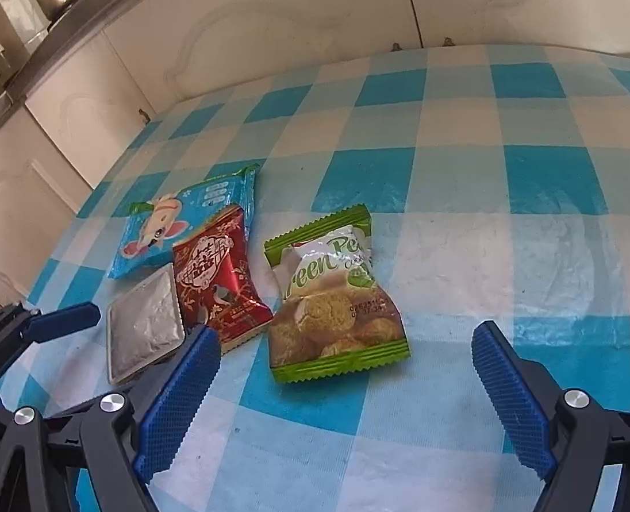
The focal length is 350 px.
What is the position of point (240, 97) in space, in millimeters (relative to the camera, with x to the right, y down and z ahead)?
(-85, -171, 356)

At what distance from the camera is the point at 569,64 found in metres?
0.207

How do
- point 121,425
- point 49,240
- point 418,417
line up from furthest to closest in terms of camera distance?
point 49,240 → point 418,417 → point 121,425

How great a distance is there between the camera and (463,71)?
246mm

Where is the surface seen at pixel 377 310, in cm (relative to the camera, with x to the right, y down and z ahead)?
(2.4, 2.2, 13.8)

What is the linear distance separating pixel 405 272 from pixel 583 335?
86mm

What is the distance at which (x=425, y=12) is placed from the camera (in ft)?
0.855

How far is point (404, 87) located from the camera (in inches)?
10.14

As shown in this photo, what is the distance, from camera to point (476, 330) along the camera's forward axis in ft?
0.354

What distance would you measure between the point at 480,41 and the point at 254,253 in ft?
0.927

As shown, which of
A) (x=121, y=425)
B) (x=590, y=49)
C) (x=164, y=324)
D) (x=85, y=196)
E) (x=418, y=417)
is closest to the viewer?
(x=121, y=425)

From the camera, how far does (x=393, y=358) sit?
132 mm

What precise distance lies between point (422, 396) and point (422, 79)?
9.60 inches

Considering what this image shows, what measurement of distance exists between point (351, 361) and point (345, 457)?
0.129 ft

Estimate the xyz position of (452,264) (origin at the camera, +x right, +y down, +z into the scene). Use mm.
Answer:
(62, 4, 154)

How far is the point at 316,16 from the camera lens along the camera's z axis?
297 millimetres

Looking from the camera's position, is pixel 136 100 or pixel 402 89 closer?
pixel 402 89

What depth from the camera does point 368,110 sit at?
9.95 inches

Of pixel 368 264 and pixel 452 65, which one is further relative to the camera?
pixel 452 65

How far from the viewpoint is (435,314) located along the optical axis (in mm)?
143

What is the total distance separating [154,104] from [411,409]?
528mm

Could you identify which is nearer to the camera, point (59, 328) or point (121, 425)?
point (121, 425)

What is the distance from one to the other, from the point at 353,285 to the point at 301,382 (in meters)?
0.048
